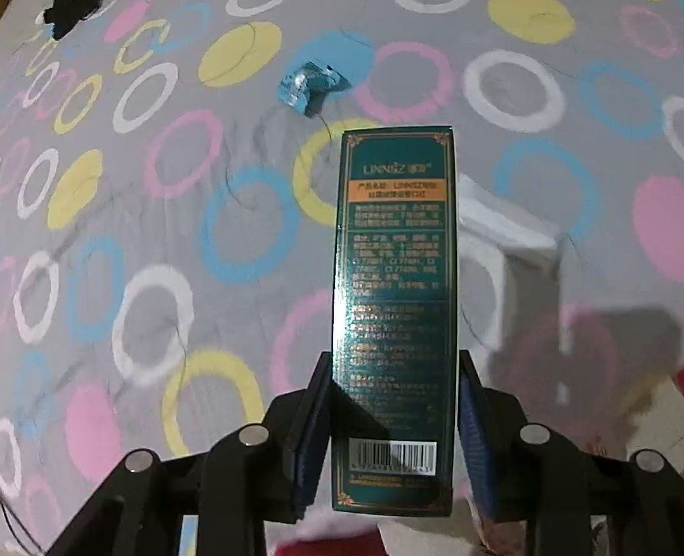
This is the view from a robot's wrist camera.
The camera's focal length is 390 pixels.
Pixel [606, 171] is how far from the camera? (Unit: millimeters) 284 mm
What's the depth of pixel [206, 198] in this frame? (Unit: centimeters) 35.1 cm
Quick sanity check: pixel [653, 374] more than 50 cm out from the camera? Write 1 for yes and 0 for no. 0
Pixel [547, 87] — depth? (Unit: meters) 0.317 m
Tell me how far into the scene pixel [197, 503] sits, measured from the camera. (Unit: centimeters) 6.9 cm
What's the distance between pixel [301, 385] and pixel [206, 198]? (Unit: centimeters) 19.3 cm
